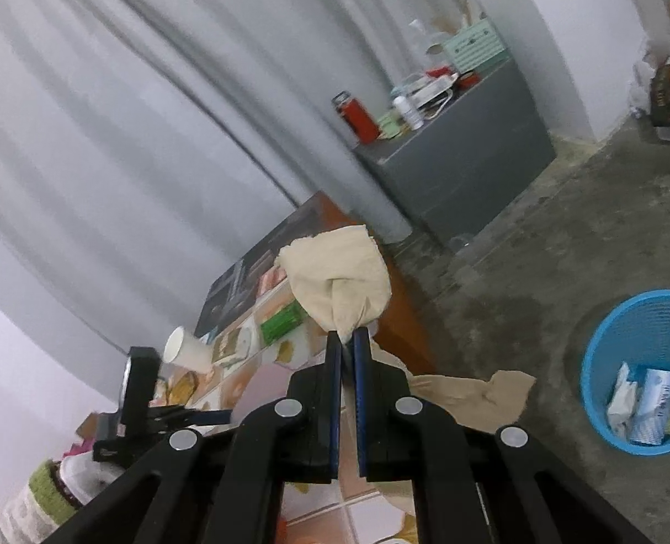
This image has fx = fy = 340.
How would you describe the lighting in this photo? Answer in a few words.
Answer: Soft, fairly even indoor light
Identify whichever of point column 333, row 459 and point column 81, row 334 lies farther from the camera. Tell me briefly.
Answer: point column 81, row 334
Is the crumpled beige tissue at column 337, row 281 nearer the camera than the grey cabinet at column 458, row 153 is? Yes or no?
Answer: yes
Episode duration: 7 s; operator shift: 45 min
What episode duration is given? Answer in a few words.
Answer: 7 s
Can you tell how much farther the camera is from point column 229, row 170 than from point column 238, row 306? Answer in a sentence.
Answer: It's 6.6 in farther away.
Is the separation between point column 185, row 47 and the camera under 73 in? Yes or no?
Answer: yes
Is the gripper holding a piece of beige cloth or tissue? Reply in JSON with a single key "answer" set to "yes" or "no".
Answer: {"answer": "yes"}
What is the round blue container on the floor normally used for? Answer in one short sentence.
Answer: It is normally used for holding rubbish or other small items.
